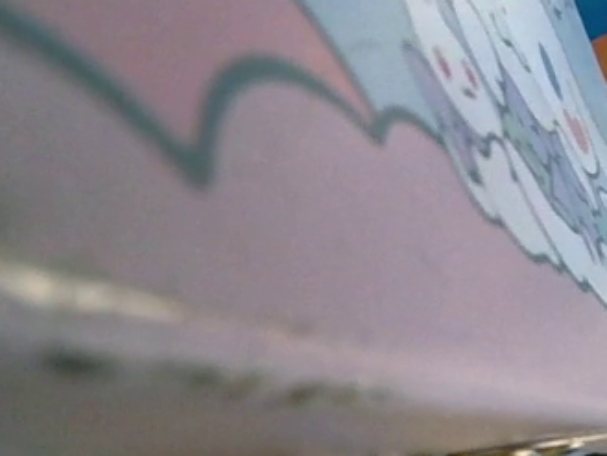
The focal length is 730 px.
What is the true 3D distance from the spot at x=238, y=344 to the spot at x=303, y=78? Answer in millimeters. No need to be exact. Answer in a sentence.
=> The spot at x=303, y=78 lies at a distance from the spot at x=238, y=344 of about 28 mm.
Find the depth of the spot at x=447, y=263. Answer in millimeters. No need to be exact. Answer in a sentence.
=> The spot at x=447, y=263 appears at a camera distance of 65 mm.
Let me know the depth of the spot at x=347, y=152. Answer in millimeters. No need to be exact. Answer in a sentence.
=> The distance from the camera to the spot at x=347, y=152 comes out to 61 mm.
